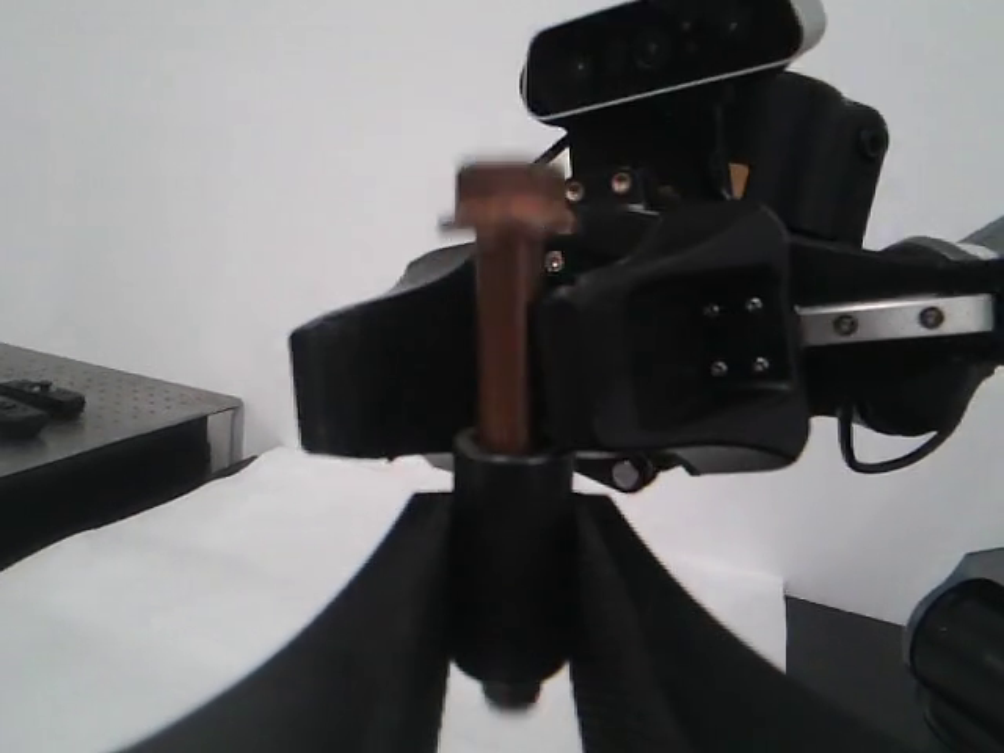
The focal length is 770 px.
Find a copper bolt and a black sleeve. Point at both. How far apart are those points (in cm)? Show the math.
Copper bolt: at (505, 312), depth ~ 10.2 cm
Black sleeve: at (512, 472), depth ~ 10.1 cm
Gap in the image plane ~ 2.1 cm
Depth gap = 10.2 - 10.1 = 0.1 cm
Straight-line distance = sqrt(gap in the image plane**2 + depth gap**2) = sqrt(2.1**2 + 0.1**2) = 2.1 cm
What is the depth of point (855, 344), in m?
0.17
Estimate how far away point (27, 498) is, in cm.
65.6
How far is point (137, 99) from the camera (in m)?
0.86
